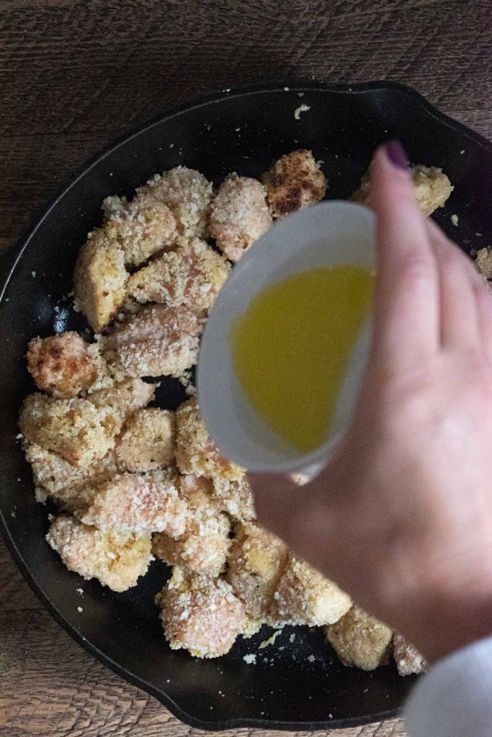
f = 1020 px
i need the depth for the browned chicken piece seen at (137, 505)
[cm] Leave out the unit.
=> 44.8
When you look at this photo, can you tell me which of the two, point (227, 586) or point (401, 419), is positioned farther away from the camera that took it?
=> point (227, 586)
Would you say point (73, 364) sits under 19 centimeters away from the camera? Reply YES or NO.
=> NO.
I want to know how far point (308, 394) is from the camera. [cm] Leave out the unit.
=> 34.1
